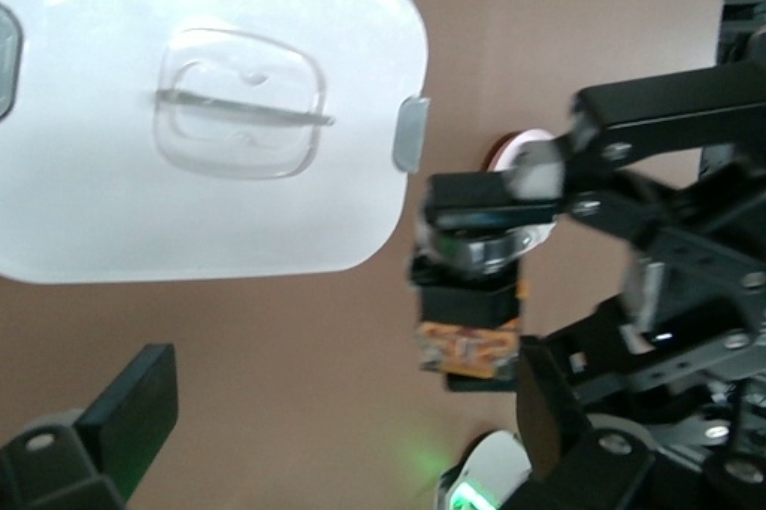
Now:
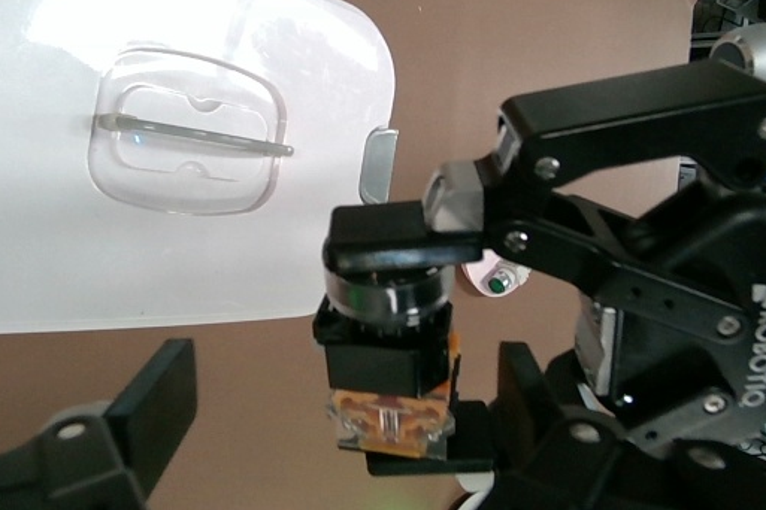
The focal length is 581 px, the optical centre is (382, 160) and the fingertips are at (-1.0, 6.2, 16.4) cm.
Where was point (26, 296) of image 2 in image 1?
[105, 250]
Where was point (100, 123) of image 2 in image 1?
[163, 97]
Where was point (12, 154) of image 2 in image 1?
[89, 127]
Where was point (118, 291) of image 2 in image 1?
[181, 247]
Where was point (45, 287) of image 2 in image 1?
[120, 243]
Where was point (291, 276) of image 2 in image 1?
[328, 234]
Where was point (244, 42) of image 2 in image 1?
[288, 19]
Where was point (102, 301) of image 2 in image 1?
[168, 256]
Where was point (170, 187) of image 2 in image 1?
[223, 154]
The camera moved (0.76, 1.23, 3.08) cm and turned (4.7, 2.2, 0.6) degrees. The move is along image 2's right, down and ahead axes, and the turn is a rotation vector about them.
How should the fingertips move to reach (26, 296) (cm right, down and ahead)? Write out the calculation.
In image 1: (105, 250)
Lens distortion: small
With the camera's turn undone = (105, 250) rotated by (-4.7, -2.2, -0.6) degrees = (73, 305)
Shift in x = 73 - 26 = 47 px
Pixels from centre = 73 - 382 = -309 px
Depth = (focal length * move right - pixels from centre * move ahead) / shift = (581 * 0.76 - (-309) * 3.08) / 47 = (441.56 - (-951.72)) / 47 = 1393.28 / 47 = 29.6 cm
Right of the camera ≈ -18.4 cm
Down from the camera ≈ 7.0 cm
From the fingertips = (right, down, depth) - fingertips = (-18.4, 7.0, 29.6) - (-1.0, 6.2, 16.4) = (-17.4, 0.8, 13.2) cm
Is that point where the fingertips would close? no
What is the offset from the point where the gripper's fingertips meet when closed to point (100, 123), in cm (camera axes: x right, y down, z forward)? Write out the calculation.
In image 1: (163, 97)
Lens distortion: small
With the camera's turn undone = (163, 97) rotated by (-4.7, -2.2, -0.6) degrees = (138, 147)
Shift in x = 138 - 100 = 38 px
Pixels from centre = 138 - 382 = -244 px
Depth = (focal length * move right - pixels from centre * move ahead) / shift = (581 * 0.76 - (-244) * 3.08) / 38 = (441.56 - (-751.52)) / 38 = 1193.08 / 38 = 31.4 cm
Right of the camera = (x - centre x) * depth / focal length = (100 - 382) * 31.4 / 581 = -15.2 cm
Down from the camera = (y - centre y) * depth / focal length = (123 - 160) * 31.4 / 581 = -2.0 cm
From the fingertips = (right, down, depth) - fingertips = (-15.2, -2.0, 31.4) - (-1.0, 6.2, 16.4) = (-14.2, -8.2, 15.0) cm
Is that point where the fingertips would close? no
